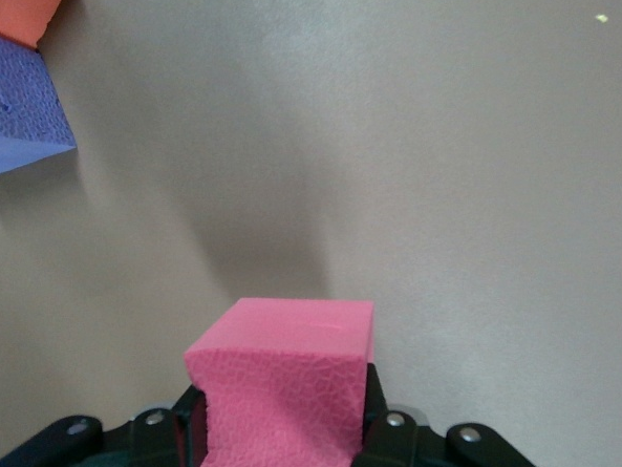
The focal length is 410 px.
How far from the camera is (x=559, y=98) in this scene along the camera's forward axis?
232 mm

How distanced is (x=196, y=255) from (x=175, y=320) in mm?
47

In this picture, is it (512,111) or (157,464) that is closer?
(157,464)

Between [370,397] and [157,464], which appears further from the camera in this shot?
[370,397]

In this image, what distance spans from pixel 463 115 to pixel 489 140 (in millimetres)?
21

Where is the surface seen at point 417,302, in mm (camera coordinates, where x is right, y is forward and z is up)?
(67, 253, -44)

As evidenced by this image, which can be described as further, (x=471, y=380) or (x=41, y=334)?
(x=41, y=334)

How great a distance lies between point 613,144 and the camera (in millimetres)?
232

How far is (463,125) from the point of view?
9.37 inches

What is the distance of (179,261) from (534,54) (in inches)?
9.67

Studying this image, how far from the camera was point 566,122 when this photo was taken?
0.233 m

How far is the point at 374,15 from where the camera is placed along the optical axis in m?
0.235

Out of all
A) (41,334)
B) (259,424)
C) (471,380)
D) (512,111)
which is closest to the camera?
(259,424)

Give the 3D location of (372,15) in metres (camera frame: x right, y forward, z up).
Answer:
(0.036, 0.235, 0.126)

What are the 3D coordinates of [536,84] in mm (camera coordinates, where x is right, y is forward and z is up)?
(130, 232, 85)

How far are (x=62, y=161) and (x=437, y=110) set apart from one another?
236mm

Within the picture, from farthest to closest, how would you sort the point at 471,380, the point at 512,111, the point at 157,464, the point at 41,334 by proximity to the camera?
the point at 41,334, the point at 471,380, the point at 512,111, the point at 157,464

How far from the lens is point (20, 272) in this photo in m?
0.272

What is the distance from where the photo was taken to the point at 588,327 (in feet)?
0.807

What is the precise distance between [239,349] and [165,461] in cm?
3.9

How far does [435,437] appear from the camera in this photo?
0.113 metres

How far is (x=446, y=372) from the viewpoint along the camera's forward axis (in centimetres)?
25.7

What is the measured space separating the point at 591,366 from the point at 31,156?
37.1cm
